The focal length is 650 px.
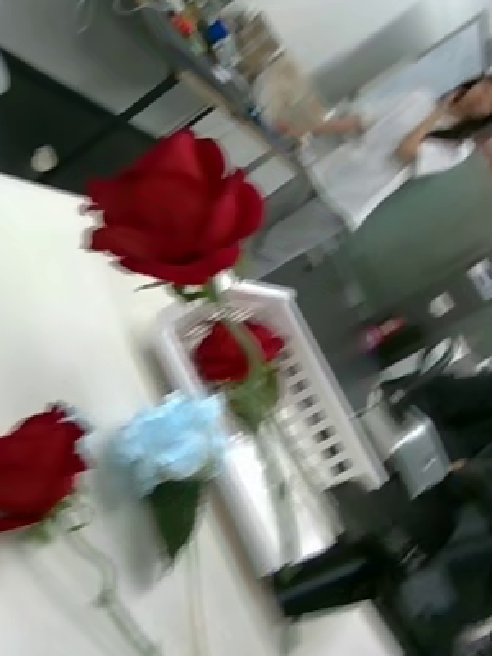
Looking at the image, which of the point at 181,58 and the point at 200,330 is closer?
the point at 200,330

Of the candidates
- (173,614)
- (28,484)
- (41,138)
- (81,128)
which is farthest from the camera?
(81,128)

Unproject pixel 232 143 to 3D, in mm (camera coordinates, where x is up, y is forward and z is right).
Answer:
(1162, 3998, -88)

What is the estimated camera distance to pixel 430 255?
5002 mm

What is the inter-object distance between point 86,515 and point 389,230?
4885 millimetres

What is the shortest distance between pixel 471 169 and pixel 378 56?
64.24 inches

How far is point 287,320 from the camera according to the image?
935mm

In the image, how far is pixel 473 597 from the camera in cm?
34.5

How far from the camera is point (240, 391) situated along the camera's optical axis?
81.2 centimetres

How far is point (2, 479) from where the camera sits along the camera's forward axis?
41.4cm

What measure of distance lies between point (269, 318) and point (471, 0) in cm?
349.3

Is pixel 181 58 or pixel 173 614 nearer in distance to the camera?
pixel 173 614

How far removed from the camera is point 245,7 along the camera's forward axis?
2.804 m

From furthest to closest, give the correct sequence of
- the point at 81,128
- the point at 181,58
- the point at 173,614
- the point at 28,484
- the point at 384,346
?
1. the point at 384,346
2. the point at 81,128
3. the point at 181,58
4. the point at 173,614
5. the point at 28,484

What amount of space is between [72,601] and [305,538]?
0.434 metres

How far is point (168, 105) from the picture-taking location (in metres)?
3.390

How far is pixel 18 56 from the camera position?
2.487 metres

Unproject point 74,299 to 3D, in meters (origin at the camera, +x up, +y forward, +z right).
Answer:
(0.030, 0.661, -0.179)

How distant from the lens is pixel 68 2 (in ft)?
7.770

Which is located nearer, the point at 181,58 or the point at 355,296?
the point at 181,58

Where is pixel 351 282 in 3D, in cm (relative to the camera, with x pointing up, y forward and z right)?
(36.8, 523.0, 84.4)

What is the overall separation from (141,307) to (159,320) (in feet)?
0.243

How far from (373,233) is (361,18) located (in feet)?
6.979
